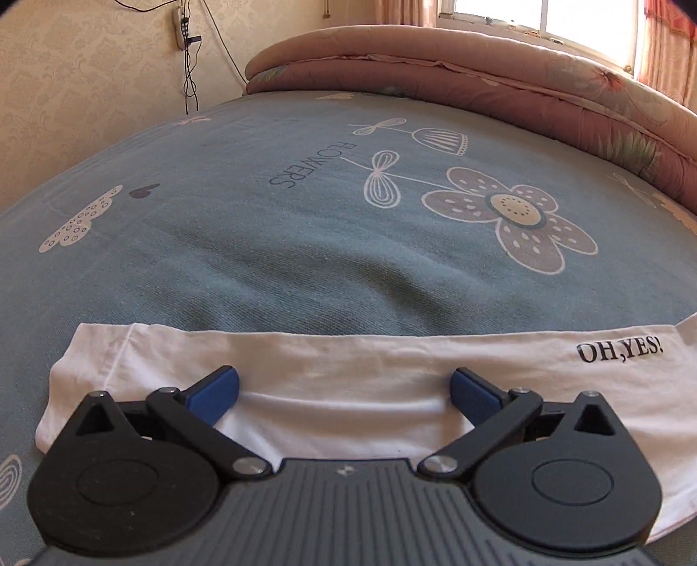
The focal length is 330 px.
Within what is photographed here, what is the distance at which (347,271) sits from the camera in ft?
0.646

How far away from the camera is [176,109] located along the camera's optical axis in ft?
3.511

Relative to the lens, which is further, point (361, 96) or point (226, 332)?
point (361, 96)

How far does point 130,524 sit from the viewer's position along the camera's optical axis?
37 millimetres

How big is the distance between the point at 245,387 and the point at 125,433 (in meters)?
0.079

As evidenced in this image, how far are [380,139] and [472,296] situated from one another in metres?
0.290

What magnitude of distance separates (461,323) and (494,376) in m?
0.036

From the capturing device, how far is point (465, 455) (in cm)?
6.3

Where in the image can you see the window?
[544,21]

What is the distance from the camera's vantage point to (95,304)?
0.585ft

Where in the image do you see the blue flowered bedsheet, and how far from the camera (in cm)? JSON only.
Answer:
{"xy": [261, 227], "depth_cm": 23.5}

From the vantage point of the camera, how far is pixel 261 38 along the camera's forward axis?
4.168ft

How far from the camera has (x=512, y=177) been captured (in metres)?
0.327

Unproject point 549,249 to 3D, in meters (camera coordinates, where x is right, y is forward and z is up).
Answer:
(0.168, 0.228, 0.037)

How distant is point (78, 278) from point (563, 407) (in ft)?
1.031

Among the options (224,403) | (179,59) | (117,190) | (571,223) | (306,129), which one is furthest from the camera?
(179,59)

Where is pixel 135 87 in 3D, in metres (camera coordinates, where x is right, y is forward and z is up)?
(-0.804, 0.860, 0.794)

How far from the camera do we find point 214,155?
36.3 centimetres

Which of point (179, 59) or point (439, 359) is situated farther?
point (179, 59)
